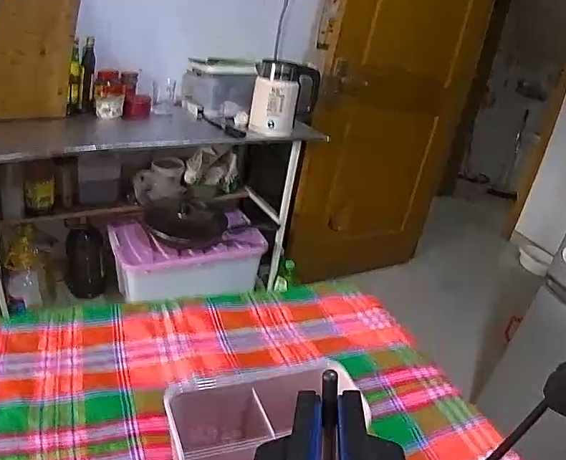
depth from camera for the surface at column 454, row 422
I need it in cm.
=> 46.7 cm
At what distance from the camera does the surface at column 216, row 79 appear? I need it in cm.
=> 145.1 cm
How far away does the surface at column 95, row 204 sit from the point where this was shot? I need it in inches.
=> 59.2 in
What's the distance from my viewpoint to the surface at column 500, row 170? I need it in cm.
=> 375.6 cm
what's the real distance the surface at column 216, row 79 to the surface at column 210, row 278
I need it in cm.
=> 68.4 cm
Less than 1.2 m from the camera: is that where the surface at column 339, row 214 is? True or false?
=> false
